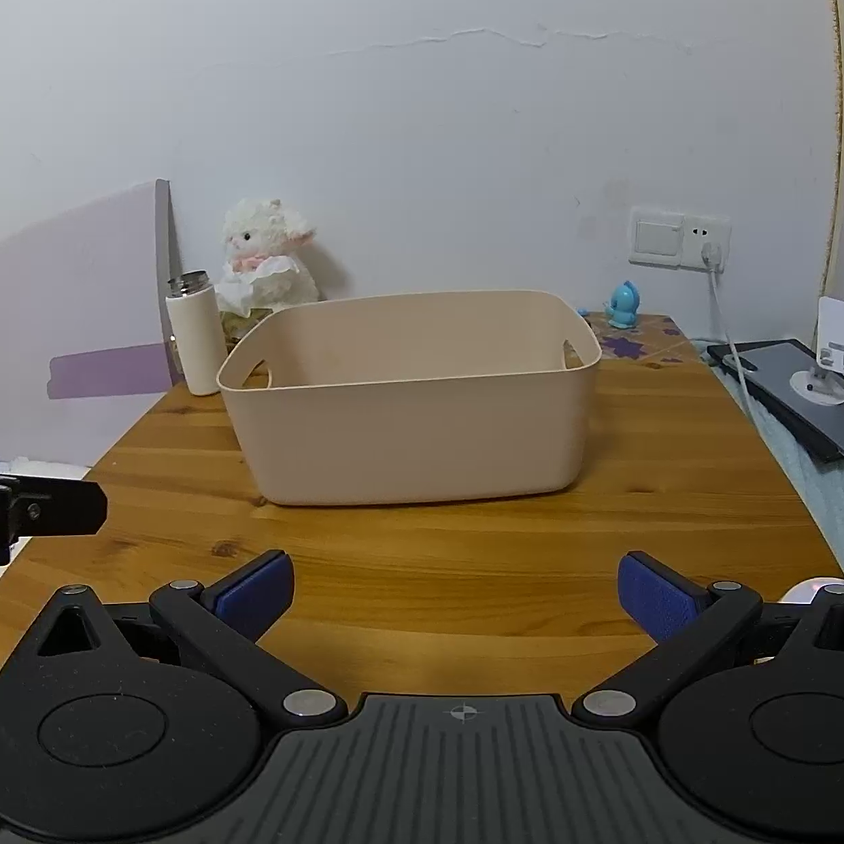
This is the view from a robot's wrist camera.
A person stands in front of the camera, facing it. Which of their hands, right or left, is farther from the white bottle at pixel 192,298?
left
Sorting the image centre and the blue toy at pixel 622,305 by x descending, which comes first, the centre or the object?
the object
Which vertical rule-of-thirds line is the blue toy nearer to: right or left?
right
